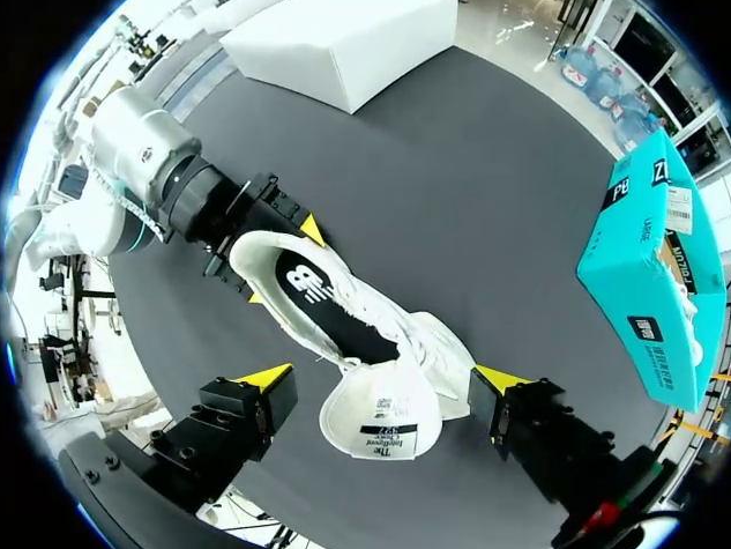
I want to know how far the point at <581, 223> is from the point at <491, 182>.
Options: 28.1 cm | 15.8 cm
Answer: 15.8 cm
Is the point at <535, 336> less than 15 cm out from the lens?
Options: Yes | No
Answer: No
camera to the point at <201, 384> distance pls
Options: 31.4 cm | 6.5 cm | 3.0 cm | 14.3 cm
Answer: 31.4 cm
